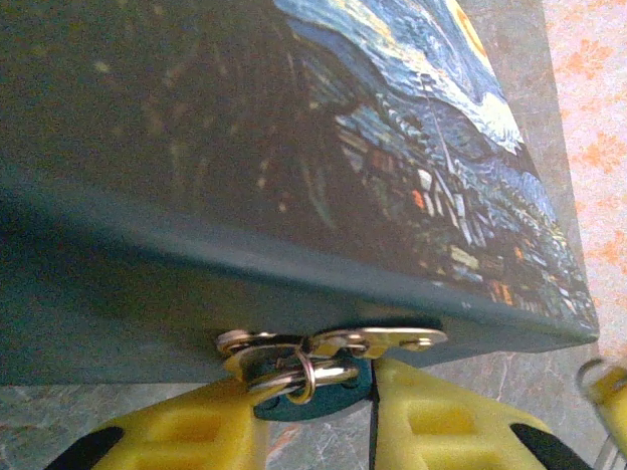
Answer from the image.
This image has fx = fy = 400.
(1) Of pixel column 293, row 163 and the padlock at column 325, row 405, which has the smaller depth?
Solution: Pixel column 293, row 163.
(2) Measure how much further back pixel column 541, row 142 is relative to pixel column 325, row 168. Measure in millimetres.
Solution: About 410 millimetres.
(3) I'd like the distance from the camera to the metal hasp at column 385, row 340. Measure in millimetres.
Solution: About 66 millimetres.
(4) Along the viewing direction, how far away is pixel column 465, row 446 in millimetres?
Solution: About 58 millimetres.
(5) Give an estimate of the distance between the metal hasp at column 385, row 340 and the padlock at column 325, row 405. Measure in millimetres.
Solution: About 22 millimetres.
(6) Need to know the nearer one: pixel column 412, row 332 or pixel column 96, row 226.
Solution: Pixel column 96, row 226.
